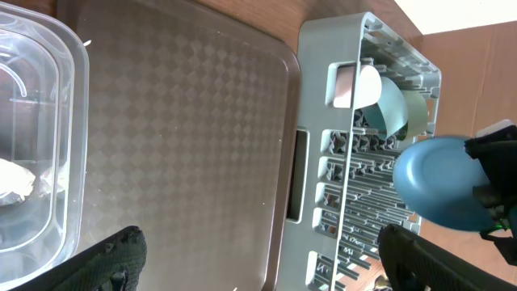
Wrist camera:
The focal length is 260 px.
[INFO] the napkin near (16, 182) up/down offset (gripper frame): 3.1 centimeters down
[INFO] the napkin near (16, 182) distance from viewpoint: 18.3 centimeters
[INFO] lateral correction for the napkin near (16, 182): left
